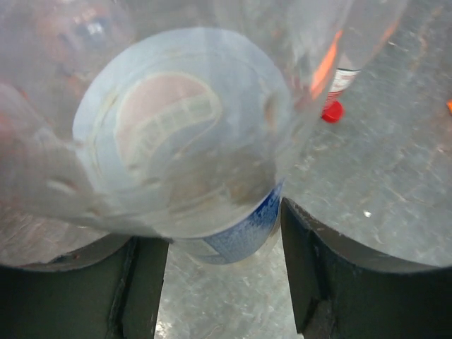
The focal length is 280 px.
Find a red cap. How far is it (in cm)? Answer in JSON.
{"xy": [332, 114], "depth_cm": 37.5}
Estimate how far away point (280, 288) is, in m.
0.309
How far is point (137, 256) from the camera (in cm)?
9.1
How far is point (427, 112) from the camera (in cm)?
40.9
